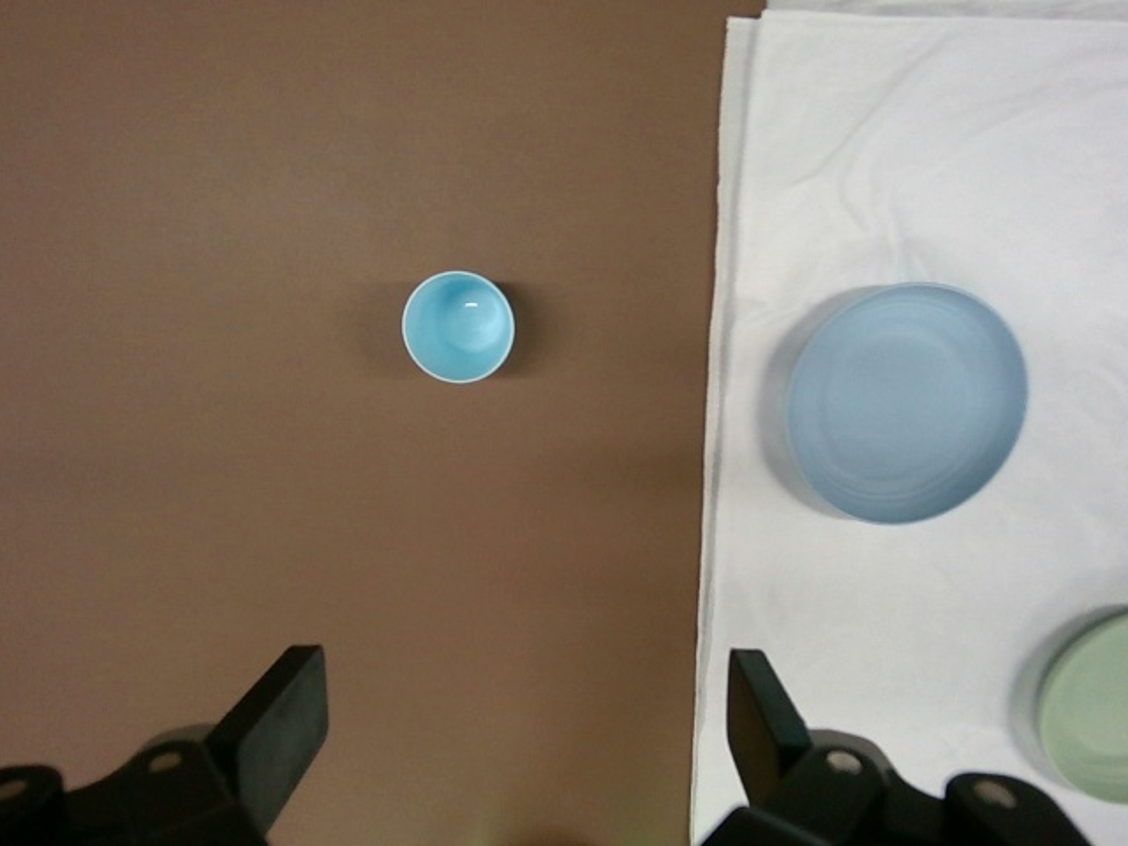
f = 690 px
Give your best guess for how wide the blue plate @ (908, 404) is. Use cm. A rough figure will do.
20
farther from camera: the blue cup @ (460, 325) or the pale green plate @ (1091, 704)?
pale green plate
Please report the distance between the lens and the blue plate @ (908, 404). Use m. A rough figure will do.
0.56
